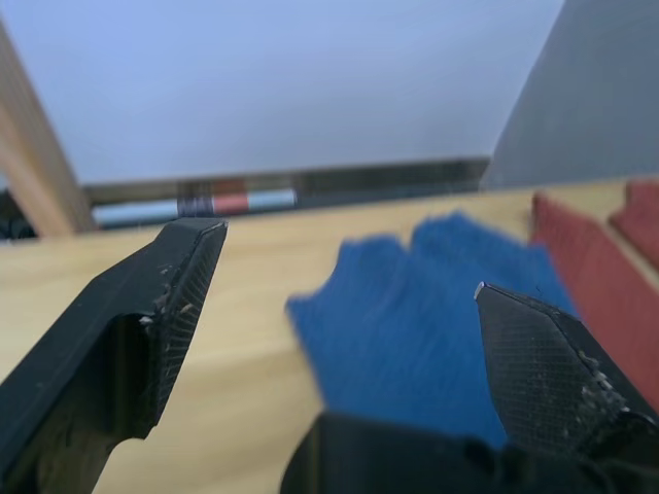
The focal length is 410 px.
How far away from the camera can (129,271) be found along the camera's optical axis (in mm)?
68

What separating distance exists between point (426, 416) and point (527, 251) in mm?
120

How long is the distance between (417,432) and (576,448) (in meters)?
0.034

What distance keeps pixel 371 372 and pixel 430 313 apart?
0.047 m

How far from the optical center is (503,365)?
0.294 ft

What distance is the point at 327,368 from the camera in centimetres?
22.3

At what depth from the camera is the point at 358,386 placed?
212 millimetres

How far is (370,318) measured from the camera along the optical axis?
0.236m

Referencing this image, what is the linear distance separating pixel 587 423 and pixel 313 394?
0.168 m

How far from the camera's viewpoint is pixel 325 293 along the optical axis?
25.7cm

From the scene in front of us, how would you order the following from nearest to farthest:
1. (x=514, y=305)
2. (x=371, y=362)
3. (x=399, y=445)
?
(x=399, y=445) → (x=514, y=305) → (x=371, y=362)

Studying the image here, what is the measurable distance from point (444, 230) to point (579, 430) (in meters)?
0.207

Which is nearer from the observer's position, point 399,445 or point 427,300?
point 399,445

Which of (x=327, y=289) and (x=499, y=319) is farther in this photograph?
(x=327, y=289)

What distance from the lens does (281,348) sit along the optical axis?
23.9 cm

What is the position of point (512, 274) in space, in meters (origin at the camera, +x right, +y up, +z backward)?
(0.108, -0.016, -0.239)

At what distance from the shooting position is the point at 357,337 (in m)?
0.231

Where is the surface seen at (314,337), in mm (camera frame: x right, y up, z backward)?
(-9, -53, -239)

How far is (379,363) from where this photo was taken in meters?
0.217

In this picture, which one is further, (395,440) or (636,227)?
(636,227)

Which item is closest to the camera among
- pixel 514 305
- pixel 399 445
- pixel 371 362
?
pixel 399 445

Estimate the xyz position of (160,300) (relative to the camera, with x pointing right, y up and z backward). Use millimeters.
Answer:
(-26, -8, -63)

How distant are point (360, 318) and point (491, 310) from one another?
14.5 cm
